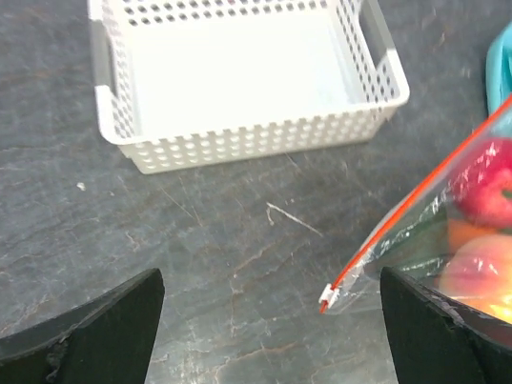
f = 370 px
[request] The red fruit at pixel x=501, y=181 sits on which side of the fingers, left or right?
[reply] Right
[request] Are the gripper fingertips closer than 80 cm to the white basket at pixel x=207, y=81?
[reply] Yes
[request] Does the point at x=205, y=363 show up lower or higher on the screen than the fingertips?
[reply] Lower
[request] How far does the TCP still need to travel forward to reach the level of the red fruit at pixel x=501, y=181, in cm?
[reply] 13.8 cm
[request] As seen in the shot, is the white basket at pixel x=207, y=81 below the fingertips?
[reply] No
